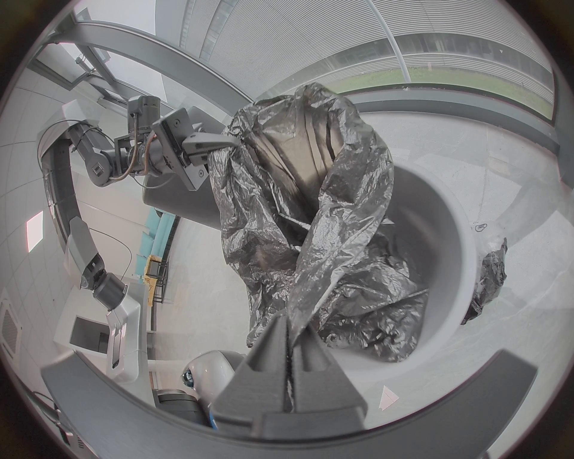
1. In this picture, how far from the camera is the spot at (176, 188)?
Its depth is about 0.314 m.
2. In this picture, how far from the camera is the spot at (249, 112)?
Its depth is about 0.146 m.
3. In this picture, how far from the camera is the spot at (192, 185)?
Its depth is about 0.192 m.
